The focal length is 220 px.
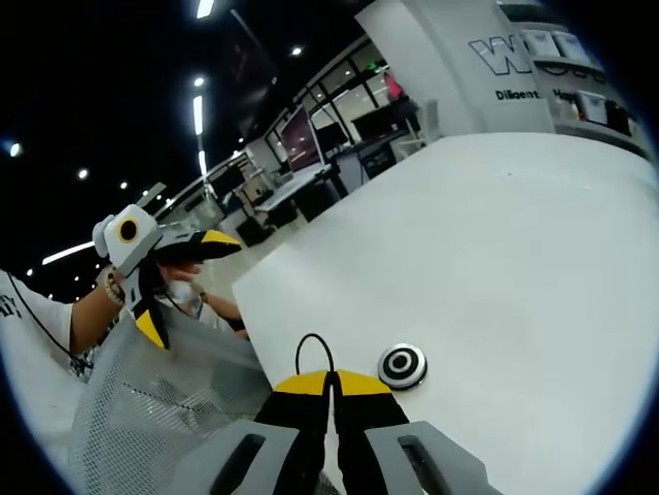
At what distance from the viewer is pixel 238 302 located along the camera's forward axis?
44.9 centimetres

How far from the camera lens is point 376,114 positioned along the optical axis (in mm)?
2574

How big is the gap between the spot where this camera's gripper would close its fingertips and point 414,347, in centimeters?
8.2

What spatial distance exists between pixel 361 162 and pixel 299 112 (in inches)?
61.06

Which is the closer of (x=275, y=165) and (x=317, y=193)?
(x=317, y=193)

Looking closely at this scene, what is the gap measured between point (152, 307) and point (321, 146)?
0.65m

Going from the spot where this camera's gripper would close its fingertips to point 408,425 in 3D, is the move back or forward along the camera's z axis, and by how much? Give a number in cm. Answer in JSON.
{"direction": "back", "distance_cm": 7.2}

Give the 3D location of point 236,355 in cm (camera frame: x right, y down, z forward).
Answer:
(-14.5, 14.2, 28.7)

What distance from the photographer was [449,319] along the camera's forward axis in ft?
0.64

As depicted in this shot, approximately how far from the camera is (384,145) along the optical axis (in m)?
2.03

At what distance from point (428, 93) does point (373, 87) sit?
1.64 m

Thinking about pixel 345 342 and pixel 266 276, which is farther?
pixel 266 276

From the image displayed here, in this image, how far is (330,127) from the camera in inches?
97.88

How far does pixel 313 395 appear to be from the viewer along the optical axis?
75 mm

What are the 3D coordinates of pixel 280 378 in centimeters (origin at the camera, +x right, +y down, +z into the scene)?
(-6.2, 14.1, 23.0)

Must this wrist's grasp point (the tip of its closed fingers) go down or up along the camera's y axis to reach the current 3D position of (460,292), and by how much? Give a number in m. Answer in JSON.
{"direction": "up", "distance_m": 0.027}

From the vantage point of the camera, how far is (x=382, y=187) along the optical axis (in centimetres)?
62.5

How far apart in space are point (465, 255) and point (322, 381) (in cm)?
25.1

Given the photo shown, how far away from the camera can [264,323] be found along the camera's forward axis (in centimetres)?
34.0

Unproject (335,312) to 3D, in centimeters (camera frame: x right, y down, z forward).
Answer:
(0.4, 6.9, 28.6)

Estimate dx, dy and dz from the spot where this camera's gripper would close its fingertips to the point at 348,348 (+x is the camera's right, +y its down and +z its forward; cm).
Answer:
(1.4, 3.5, 10.3)

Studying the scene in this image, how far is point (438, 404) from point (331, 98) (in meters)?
4.52

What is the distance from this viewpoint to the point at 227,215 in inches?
149.32

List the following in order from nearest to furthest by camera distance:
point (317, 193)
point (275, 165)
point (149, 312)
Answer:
point (149, 312) < point (317, 193) < point (275, 165)

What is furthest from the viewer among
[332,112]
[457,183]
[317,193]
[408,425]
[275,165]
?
[275,165]

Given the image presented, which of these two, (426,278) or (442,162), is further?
(442,162)

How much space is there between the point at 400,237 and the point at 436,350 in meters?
0.22
